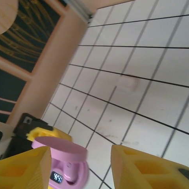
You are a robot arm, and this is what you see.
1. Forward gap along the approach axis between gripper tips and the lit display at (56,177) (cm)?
About 3.6 cm
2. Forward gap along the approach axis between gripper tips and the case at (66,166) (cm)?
About 3.9 cm
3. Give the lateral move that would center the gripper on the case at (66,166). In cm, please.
Left: 1.3 cm
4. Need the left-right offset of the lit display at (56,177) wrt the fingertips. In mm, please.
Left: 24 mm
